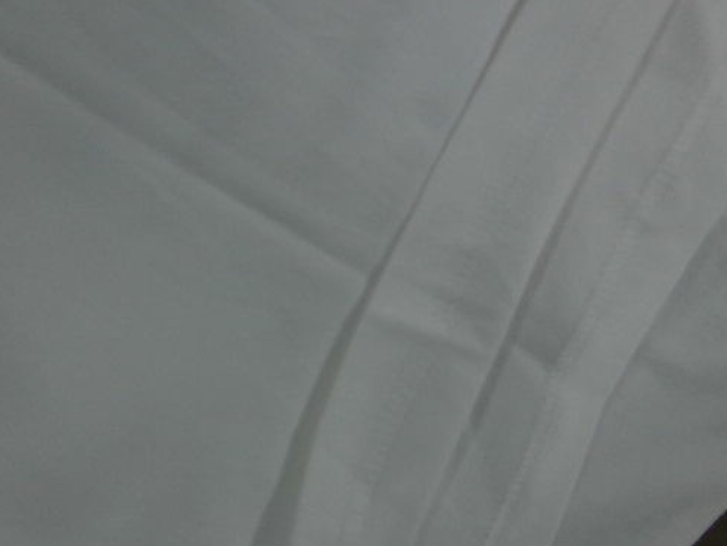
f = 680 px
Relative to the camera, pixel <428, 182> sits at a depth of 17.9 centimeters.
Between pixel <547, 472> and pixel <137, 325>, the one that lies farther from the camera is pixel <547, 472>.
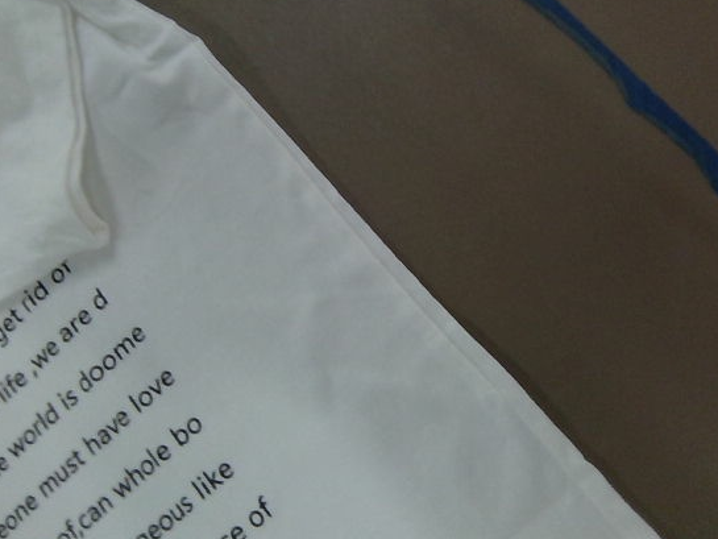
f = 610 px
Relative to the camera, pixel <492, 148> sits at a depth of 22.5 centimeters.
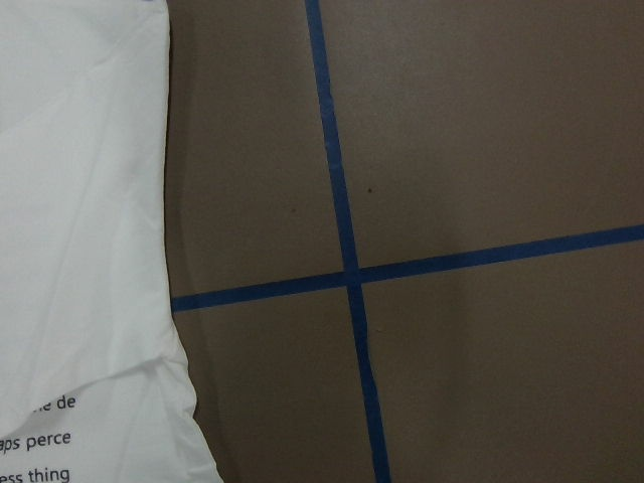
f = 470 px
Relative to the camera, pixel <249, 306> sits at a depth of 31.8 centimeters.
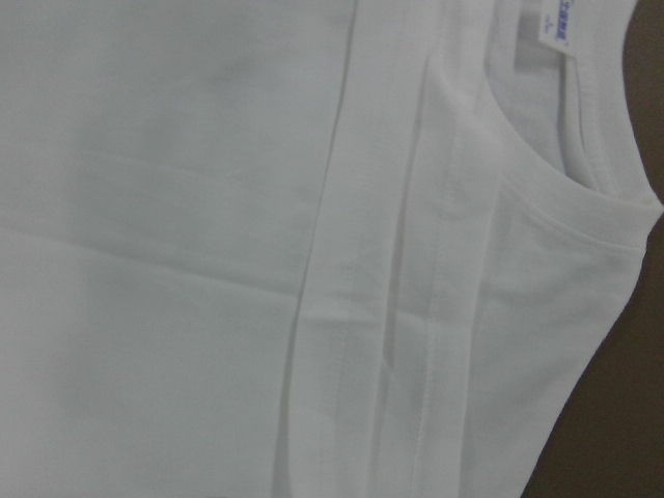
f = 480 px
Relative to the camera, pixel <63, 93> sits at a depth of 20.4 centimeters.
